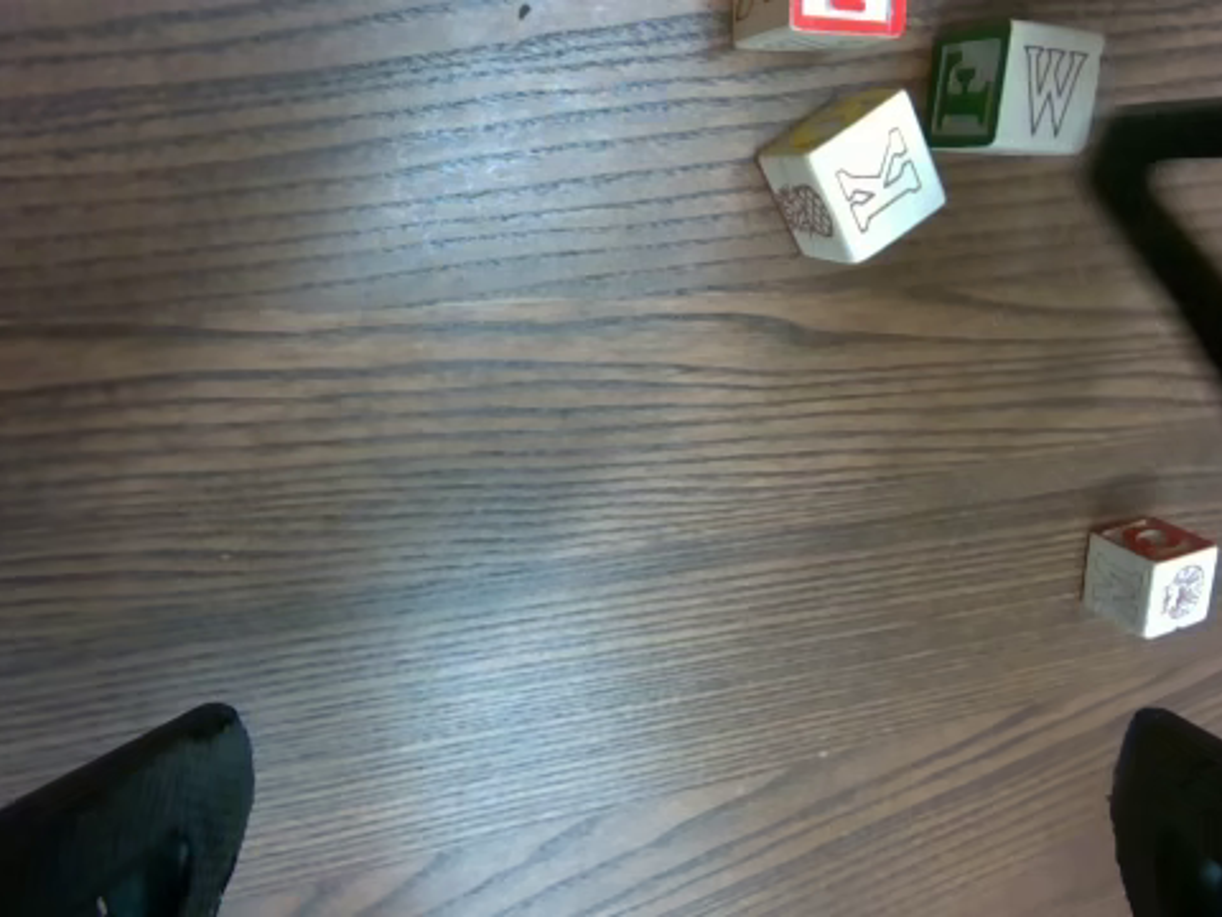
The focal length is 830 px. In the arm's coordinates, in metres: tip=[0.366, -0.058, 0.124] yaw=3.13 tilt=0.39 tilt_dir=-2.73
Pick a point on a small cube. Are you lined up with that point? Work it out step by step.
Small cube: pixel (1151, 561)
Going straight down, the gripper lands at: (486, 445)
Error right in the image ≈ 0.218 m
Error up in the image ≈ -0.053 m
Image right, in the arm's axes = (cos(yaw), sin(yaw)) = (cos(3.13), sin(3.13)) = (-1.000, 0.012)
Image up, in the arm's axes = (-sin(yaw), cos(yaw)) = (-0.012, -1.000)
Move = error right × image right + error up × image up = 0.218 × (-1.000, 0.012) + (-0.053) × (-0.012, -1.000) = (-0.217, 0.056) m
Target = tip + move = (0.366, -0.058) + (-0.217, 0.056) = (0.149, -0.002) m
Length of the move = √((-0.217)² + 0.056²) = 0.224 m
Lined up (within 0.02 m)? 0.224 ≥ 0.02, so no
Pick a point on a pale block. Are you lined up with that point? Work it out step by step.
Pale block: pixel (1014, 67)
Going straight down, the gripper lands at: (486, 445)
Error right in the image ≈ 0.128 m
Error up in the image ≈ 0.093 m
Image right, in the arm's axes = (cos(yaw), sin(yaw)) = (cos(3.13), sin(3.13)) = (-1.000, 0.012)
Image up, in the arm's axes = (-sin(yaw), cos(yaw)) = (-0.012, -1.000)
Move = error right × image right + error up × image up = 0.128 × (-1.000, 0.012) + 0.093 × (-0.012, -1.000) = (-0.129, -0.091) m
Target = tip + move = (0.366, -0.058) + (-0.129, -0.091) = (0.237, -0.149) m
Length of the move = √((-0.129)² + (-0.091)²) = 0.158 m
Lined up (within 0.02 m)? 0.158 ≥ 0.02, so no
